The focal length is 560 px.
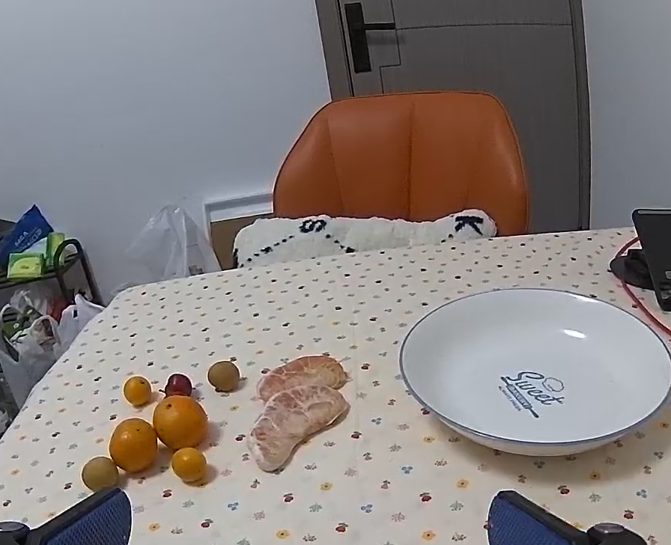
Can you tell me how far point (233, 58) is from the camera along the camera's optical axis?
1.755 meters

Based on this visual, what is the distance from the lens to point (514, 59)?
1739 millimetres

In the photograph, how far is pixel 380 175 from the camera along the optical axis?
103.5cm

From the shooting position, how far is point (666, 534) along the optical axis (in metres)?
0.260

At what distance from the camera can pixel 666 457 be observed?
12.46 inches

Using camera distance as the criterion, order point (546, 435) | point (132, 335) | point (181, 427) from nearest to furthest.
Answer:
point (546, 435), point (181, 427), point (132, 335)

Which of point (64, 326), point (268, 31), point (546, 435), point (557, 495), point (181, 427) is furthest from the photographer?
point (268, 31)

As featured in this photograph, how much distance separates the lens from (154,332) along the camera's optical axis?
59.5cm

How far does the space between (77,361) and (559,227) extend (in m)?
1.816

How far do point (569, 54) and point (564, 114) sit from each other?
0.219 metres

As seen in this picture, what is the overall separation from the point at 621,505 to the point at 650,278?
0.327 m

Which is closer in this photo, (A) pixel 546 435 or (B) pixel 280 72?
(A) pixel 546 435

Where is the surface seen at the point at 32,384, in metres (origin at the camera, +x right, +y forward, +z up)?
(-1.019, 1.659, -0.348)

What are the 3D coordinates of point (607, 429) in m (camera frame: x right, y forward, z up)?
(0.189, 0.341, -0.101)

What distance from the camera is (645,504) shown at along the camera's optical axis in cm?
28.5

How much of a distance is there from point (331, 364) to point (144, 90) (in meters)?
1.640

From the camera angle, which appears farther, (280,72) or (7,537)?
(280,72)

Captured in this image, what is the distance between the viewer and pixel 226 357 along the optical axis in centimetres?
52.1

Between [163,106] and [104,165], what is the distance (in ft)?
1.014

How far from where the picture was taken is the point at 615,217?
1.715 m

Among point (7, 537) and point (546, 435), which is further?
point (546, 435)

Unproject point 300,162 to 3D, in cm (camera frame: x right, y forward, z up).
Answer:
(-6.4, 105.0, 20.9)

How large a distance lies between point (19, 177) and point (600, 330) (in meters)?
2.068
